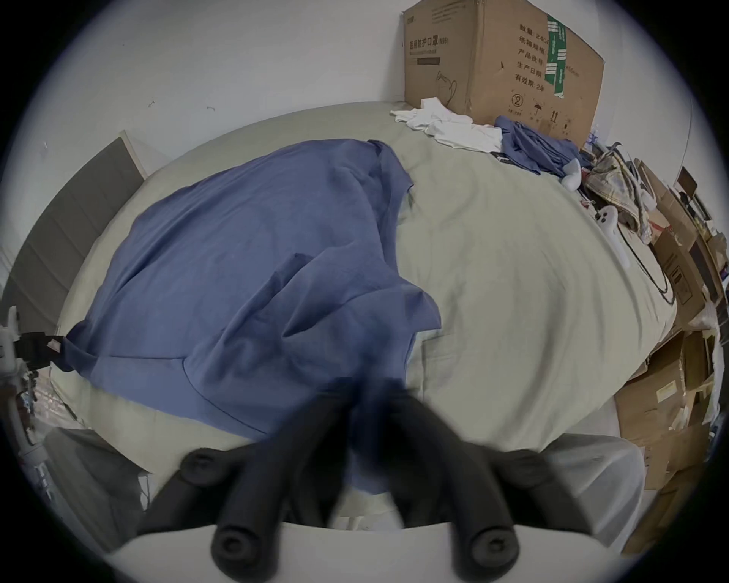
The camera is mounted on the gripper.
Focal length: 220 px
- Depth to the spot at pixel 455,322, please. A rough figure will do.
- 0.16 m
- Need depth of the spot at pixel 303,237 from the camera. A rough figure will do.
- 0.21 m
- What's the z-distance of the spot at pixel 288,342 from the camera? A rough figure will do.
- 0.13 m
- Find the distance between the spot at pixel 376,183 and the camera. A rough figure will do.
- 0.25 m
